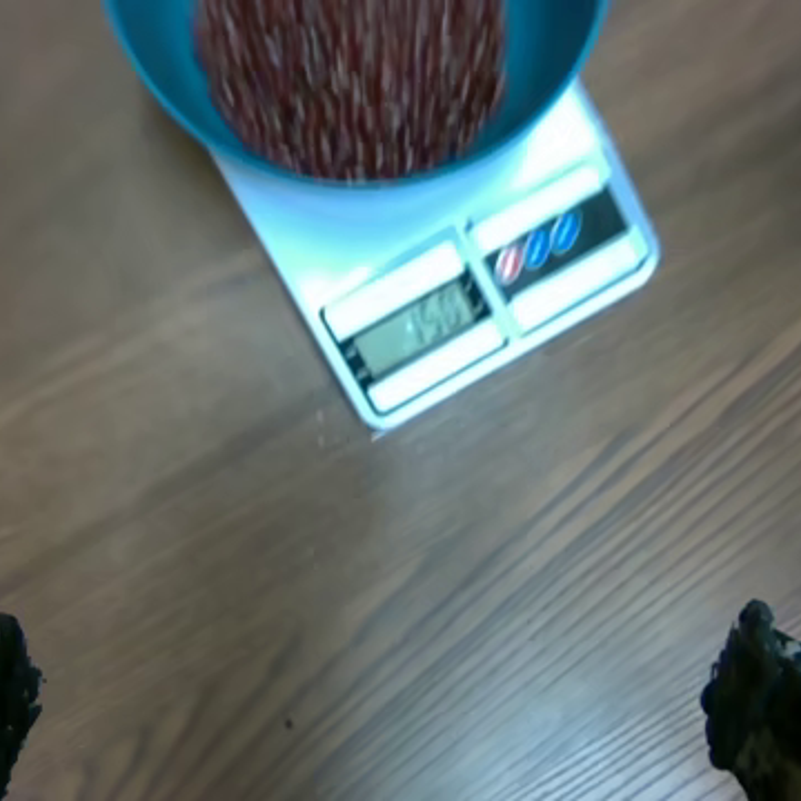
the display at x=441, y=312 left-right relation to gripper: Right.
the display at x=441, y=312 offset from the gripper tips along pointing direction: 235 mm.
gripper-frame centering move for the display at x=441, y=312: Right: 24 mm, down: 34 mm.
